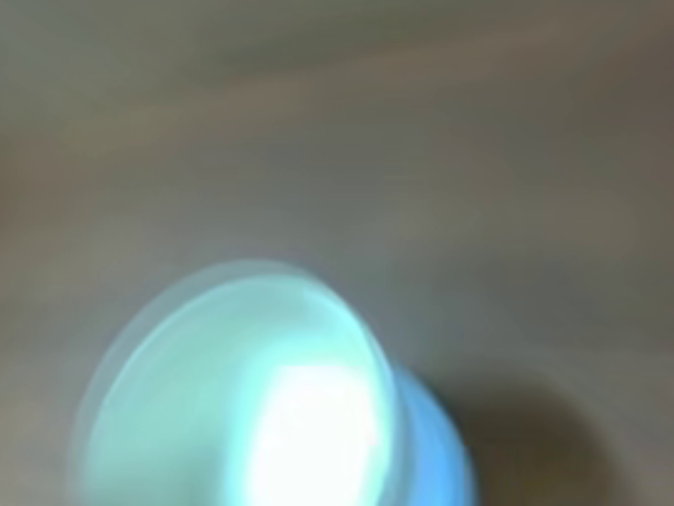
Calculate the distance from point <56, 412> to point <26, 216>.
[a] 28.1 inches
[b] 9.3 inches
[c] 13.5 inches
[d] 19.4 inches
[b]
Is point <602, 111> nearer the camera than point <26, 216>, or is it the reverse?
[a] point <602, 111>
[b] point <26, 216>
[a]
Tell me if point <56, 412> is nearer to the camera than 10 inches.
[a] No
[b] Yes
[a]
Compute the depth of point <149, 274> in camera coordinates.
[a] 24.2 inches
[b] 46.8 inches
[a]
